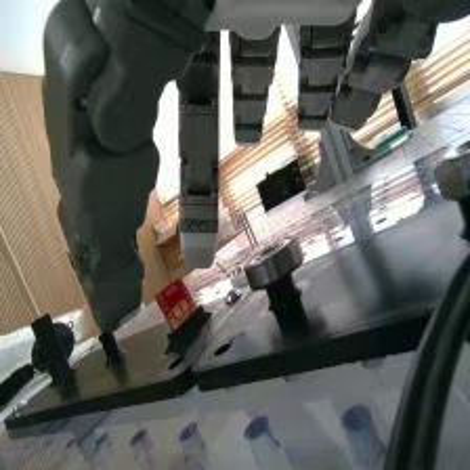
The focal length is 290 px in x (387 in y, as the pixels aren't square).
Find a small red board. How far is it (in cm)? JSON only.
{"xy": [175, 301], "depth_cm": 15.0}
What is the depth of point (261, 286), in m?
0.110
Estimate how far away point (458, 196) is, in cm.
8.0
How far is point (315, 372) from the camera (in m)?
0.079
